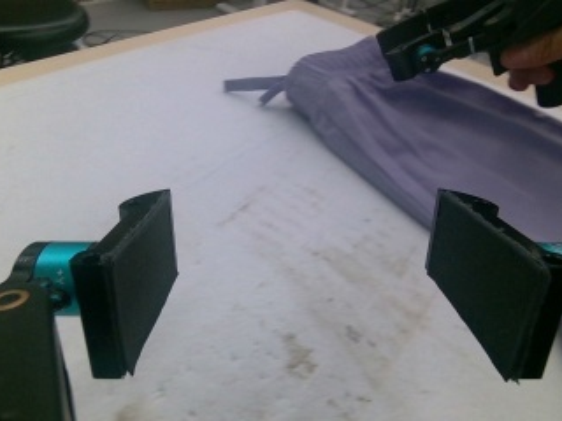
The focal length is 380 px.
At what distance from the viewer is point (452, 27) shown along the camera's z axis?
27.1 centimetres

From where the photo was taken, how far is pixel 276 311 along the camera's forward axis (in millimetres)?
193

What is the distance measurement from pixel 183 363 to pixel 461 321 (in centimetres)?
14.2

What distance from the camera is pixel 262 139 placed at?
301 mm

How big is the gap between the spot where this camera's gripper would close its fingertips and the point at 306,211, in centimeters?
13.5

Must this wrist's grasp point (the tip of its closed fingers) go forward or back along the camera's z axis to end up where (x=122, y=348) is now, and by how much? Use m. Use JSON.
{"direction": "back", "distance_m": 0.042}

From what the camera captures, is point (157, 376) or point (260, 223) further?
point (260, 223)

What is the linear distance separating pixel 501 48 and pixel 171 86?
0.266m

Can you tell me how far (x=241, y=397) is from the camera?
0.161 meters

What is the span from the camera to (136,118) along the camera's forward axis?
0.301 meters

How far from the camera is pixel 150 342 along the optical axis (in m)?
0.173

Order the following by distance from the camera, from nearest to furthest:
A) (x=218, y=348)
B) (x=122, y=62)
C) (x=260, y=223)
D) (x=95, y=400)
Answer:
(x=95, y=400) < (x=218, y=348) < (x=260, y=223) < (x=122, y=62)

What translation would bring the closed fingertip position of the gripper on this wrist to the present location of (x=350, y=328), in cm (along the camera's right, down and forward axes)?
(2.8, 5.2, 7.7)

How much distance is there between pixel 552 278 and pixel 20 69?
1.365 ft

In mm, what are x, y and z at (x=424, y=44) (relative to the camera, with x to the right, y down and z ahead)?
(103, -120, 277)

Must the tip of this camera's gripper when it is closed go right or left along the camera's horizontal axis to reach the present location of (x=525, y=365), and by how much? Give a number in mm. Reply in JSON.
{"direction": "right", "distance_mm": 41}

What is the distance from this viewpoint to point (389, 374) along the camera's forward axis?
17.7 cm

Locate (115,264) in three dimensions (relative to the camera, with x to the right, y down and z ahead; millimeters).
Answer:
(-31, 10, 69)

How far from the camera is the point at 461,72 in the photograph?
18.12 inches

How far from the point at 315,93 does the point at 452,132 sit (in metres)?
0.125

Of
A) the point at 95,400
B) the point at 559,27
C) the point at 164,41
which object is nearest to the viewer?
the point at 95,400

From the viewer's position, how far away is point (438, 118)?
1.117 feet

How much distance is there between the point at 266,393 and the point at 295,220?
108 millimetres

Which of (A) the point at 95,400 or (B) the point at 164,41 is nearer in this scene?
(A) the point at 95,400

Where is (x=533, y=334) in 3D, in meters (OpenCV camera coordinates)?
(0.047, 0.023, 0.072)

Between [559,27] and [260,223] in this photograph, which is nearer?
[260,223]

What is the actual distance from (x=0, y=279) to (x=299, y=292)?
15.1 centimetres
